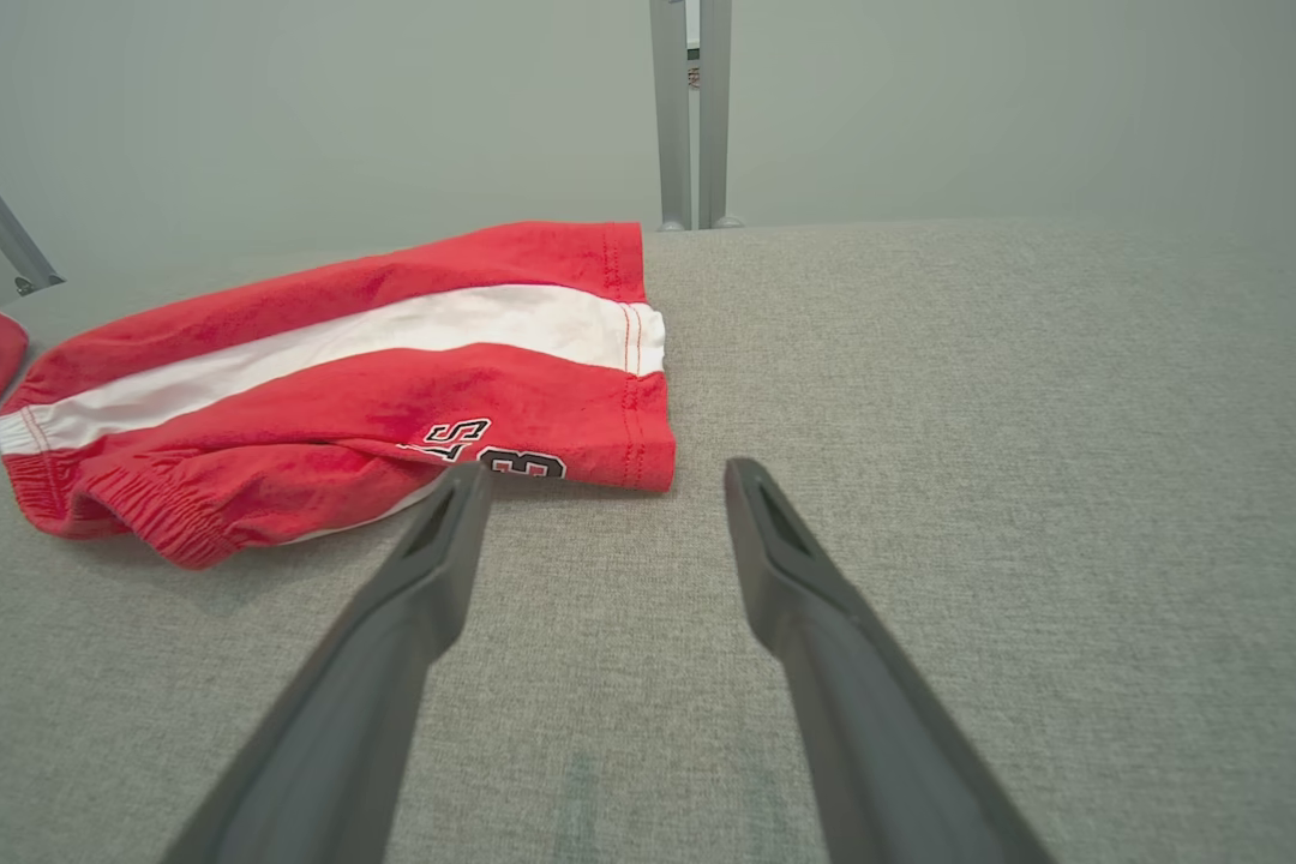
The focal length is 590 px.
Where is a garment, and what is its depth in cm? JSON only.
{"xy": [256, 415], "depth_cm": 23.0}
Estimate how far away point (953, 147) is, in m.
0.627
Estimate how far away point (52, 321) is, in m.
0.452
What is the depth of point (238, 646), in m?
0.207
